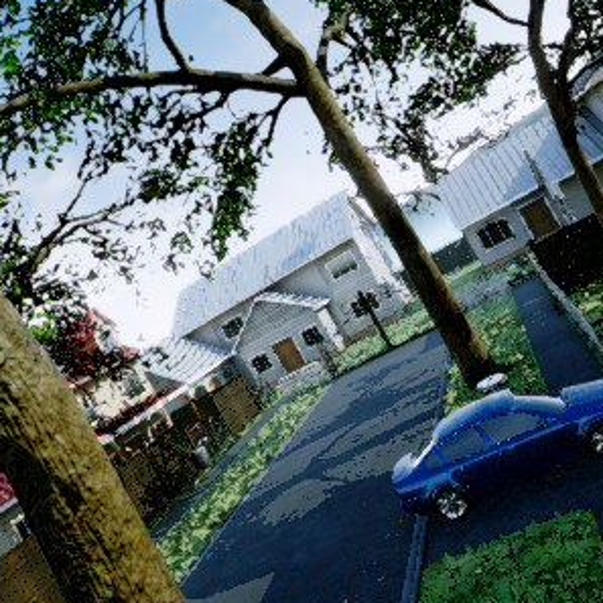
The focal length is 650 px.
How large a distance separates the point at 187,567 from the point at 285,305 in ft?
86.6

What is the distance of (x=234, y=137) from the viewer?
2245 centimetres

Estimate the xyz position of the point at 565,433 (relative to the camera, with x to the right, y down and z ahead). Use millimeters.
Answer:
(4259, 2204, 11201)

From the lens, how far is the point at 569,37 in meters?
19.2

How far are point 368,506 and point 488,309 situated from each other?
17.5 meters

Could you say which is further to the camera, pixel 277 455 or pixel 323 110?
pixel 277 455

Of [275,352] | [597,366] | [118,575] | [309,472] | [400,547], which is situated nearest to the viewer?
[118,575]

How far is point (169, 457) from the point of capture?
26.7 meters

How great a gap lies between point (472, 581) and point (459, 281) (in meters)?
37.8

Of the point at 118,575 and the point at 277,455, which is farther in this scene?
the point at 277,455

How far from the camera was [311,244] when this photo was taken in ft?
148

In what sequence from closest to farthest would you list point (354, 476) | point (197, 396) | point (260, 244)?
1. point (354, 476)
2. point (197, 396)
3. point (260, 244)

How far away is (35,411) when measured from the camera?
2.78m

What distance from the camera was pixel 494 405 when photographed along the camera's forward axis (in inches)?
474

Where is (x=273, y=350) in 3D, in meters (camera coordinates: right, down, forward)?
(-2.10, 3.29, 42.89)

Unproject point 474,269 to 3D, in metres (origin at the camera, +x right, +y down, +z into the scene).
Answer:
(12.08, -2.21, 48.85)

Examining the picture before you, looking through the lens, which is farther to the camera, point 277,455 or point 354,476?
point 277,455

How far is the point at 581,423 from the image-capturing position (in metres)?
11.1

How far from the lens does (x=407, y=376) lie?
85.9 feet

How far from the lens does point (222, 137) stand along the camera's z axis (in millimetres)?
21750

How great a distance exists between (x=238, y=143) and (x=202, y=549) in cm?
1345

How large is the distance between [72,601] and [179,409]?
118 feet

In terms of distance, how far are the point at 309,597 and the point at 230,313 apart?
35421mm
